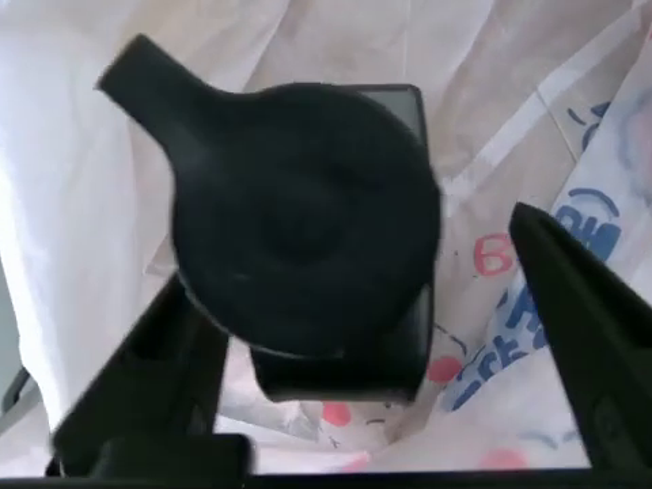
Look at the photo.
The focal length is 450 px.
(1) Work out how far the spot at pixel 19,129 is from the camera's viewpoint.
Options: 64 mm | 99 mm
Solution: 99 mm
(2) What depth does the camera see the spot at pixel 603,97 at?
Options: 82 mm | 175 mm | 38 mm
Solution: 175 mm
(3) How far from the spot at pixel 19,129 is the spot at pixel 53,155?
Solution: 8 mm
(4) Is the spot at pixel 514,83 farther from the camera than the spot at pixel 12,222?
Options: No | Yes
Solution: Yes
